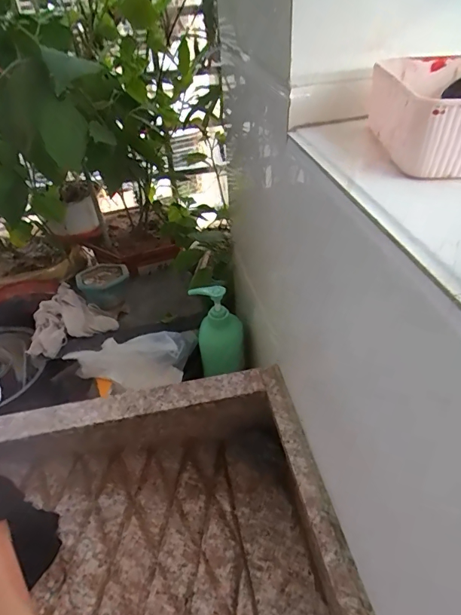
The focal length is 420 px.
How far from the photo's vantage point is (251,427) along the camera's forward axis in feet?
1.85

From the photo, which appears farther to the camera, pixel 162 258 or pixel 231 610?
pixel 162 258

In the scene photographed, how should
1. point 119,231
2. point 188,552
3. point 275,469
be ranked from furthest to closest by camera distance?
point 119,231
point 275,469
point 188,552

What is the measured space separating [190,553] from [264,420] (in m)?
0.18

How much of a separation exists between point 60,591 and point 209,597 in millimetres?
156

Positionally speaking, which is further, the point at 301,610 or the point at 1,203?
the point at 1,203

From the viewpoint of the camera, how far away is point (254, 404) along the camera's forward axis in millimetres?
539

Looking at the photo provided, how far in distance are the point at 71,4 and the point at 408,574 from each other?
971mm

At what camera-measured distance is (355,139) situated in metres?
0.33

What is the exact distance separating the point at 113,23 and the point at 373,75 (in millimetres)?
564

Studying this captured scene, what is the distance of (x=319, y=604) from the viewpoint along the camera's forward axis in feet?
1.49

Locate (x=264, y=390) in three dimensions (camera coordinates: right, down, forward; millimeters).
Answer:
(42, 104, 521)

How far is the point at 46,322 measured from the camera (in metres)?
0.72

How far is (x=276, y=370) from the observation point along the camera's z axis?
1.766 ft

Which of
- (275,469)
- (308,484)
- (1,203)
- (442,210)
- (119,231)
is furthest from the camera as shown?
(119,231)

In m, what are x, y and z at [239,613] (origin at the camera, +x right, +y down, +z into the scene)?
(0.009, 0.320, 0.437)

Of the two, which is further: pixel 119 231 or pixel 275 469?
pixel 119 231

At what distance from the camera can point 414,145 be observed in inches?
10.37

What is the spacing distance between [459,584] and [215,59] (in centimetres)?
90.8

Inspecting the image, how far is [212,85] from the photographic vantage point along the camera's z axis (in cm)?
88.5

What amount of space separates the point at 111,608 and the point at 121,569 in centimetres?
3.8

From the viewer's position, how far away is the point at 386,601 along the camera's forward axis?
450mm

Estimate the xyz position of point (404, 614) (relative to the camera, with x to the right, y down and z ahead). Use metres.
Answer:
(0.184, 0.325, 0.442)
